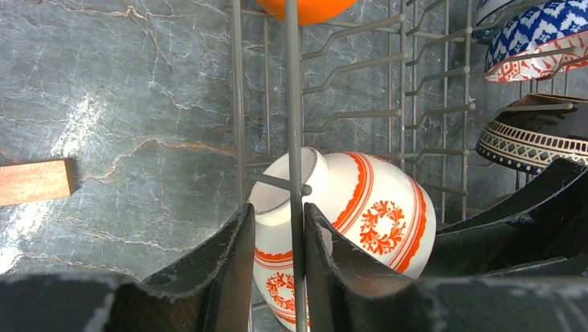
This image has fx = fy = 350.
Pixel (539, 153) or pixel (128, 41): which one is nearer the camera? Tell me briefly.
Pixel (128, 41) is in front.
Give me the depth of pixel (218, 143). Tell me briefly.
About 28.2 cm from the camera.
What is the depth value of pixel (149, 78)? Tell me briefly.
It's roughly 25.6 cm from the lens.
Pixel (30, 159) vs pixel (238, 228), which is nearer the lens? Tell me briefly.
Going with pixel (238, 228).
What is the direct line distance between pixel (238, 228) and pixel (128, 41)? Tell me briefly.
I'd say 20.4 cm.
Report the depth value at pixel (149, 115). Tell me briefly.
Roughly 25.8 cm from the viewpoint.
